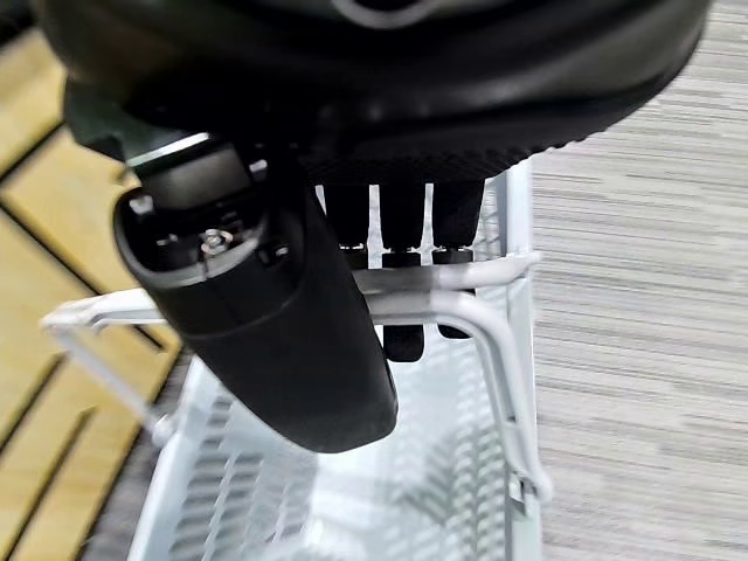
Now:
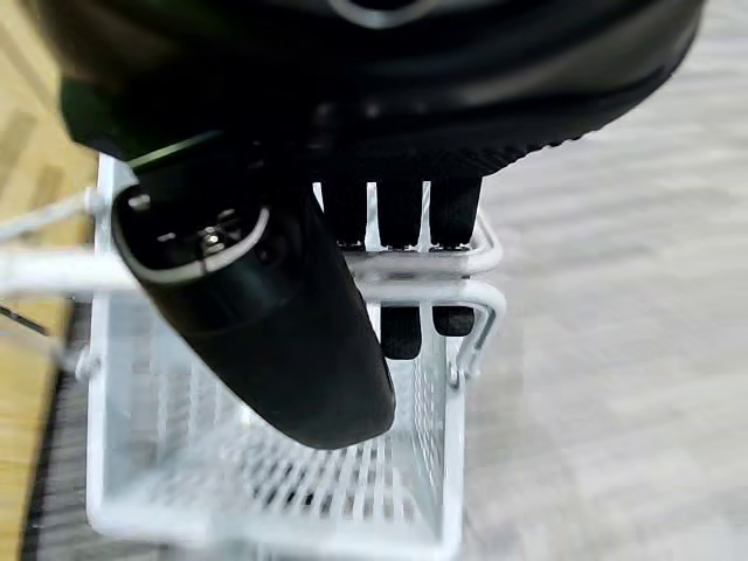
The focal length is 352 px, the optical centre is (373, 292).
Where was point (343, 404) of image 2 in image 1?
on the gripper
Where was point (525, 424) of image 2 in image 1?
out of view
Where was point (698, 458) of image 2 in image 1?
out of view
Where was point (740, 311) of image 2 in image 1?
out of view
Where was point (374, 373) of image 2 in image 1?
on the gripper
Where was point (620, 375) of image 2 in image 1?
out of view
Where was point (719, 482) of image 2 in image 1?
out of view
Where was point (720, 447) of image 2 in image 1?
out of view
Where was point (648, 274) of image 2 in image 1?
out of view
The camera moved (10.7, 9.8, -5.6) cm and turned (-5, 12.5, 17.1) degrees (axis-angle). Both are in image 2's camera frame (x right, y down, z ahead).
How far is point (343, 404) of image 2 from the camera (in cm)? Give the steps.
Match in image 1: it moves with the camera, so can't triangulate
Depth by eye ≈ 8.2 cm
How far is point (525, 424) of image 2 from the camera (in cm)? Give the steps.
Match in image 1: out of view, so can't triangulate
Depth by eye ≈ 59.7 cm
